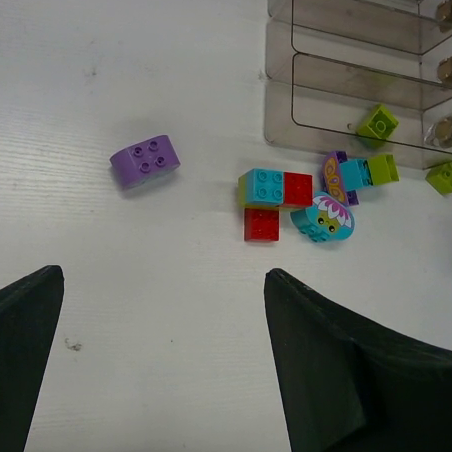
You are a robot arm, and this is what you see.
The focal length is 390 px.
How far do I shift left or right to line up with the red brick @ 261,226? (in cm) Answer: It comes to 9.4 centimetres right.
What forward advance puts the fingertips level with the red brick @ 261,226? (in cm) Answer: Roughly 18.1 centimetres ahead of the tips.
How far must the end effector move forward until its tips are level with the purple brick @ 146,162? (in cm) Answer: Looks like 19.6 centimetres.
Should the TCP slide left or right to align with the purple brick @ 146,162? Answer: The purple brick @ 146,162? left.
